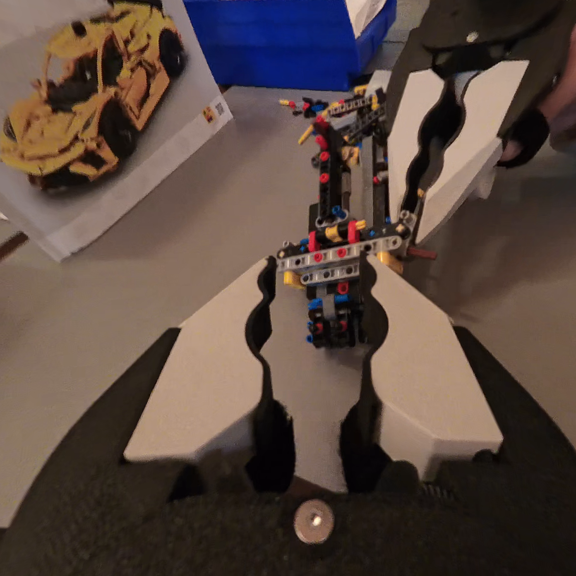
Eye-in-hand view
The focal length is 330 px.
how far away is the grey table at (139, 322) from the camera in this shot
0.256 metres from the camera.
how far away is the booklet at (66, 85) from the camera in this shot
0.284 metres from the camera.
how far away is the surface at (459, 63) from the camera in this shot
0.185 metres from the camera.
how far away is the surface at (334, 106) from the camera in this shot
0.382 metres from the camera.
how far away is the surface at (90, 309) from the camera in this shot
0.274 metres from the camera.
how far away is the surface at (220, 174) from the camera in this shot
0.364 metres from the camera.
